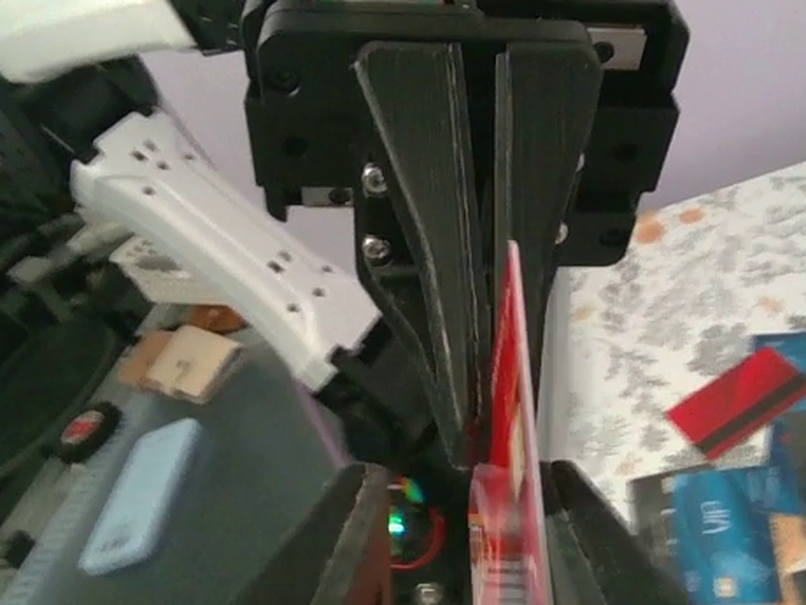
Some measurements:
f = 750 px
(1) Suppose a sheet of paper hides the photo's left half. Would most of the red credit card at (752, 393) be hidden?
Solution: no
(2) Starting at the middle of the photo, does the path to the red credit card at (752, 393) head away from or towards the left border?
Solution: away from
